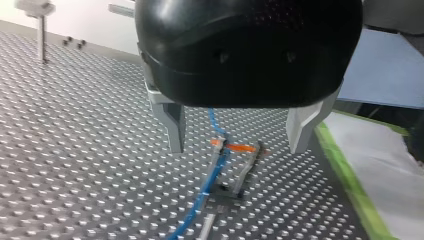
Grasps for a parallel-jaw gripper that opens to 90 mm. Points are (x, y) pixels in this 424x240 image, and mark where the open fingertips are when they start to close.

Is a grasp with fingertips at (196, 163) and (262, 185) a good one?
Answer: Yes

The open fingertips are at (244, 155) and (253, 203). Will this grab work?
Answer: Yes

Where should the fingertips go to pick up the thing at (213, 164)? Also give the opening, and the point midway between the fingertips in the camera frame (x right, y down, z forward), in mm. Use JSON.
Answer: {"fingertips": [[204, 153], [254, 189]], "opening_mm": 46, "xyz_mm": [9, 30, 216]}

